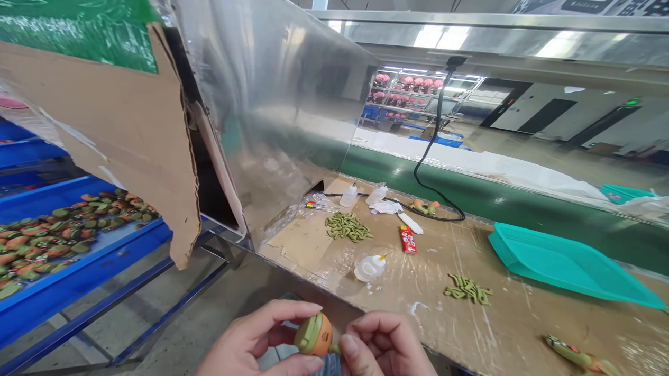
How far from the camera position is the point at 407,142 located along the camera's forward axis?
1.153 m

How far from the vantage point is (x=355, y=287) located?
30.3 cm

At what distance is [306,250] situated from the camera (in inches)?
13.18

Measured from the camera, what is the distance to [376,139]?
105.8cm

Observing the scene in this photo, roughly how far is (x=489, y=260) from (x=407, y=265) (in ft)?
0.719

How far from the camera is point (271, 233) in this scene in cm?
31.7

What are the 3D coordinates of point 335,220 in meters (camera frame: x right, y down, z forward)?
(0.001, 0.103, 0.411)

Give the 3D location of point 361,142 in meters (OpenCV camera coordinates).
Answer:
(0.154, -0.347, 0.960)

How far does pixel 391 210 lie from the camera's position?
0.485m

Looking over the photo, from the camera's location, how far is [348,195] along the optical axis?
1.461ft

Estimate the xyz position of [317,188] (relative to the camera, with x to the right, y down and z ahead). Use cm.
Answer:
(-5.1, 0.3, 49.2)

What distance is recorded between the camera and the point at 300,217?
0.405 metres

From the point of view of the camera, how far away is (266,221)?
0.890 ft
